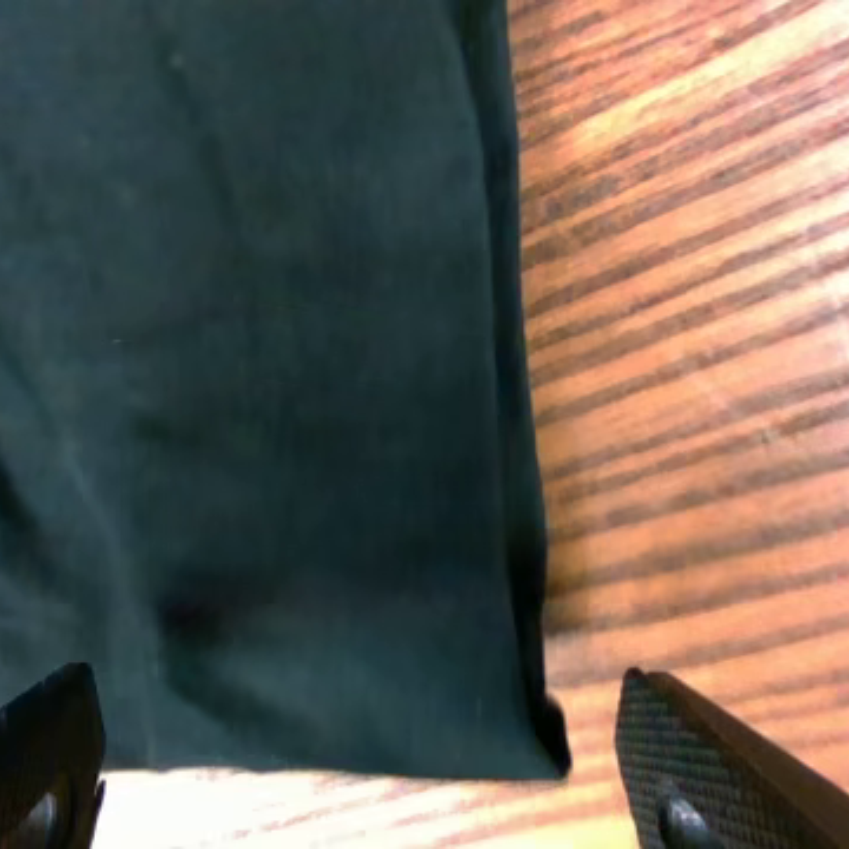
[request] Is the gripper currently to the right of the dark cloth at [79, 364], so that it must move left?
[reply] yep
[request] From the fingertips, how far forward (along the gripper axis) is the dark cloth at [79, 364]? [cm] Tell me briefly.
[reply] About 1.7 cm.
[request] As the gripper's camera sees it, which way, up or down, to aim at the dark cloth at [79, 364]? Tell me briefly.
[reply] Up, in its own frame.
